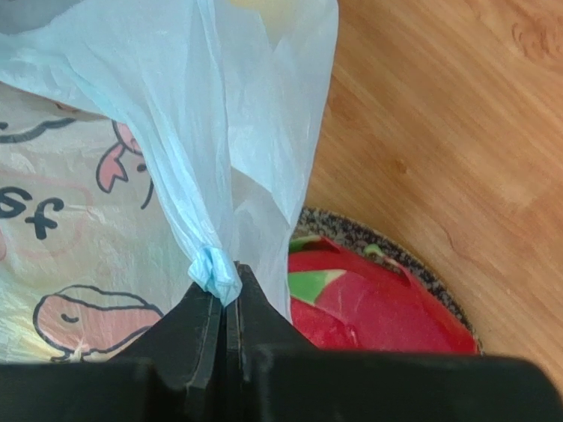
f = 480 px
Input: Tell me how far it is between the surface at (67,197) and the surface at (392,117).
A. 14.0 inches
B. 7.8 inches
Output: B
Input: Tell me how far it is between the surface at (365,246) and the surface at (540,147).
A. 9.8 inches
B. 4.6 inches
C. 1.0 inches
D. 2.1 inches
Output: B
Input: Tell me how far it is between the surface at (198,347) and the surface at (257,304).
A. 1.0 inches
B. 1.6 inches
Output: A
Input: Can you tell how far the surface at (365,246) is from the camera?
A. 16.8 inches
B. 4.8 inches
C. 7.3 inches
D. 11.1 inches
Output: D
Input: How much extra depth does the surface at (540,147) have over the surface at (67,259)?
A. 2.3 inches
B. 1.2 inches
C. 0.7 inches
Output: A
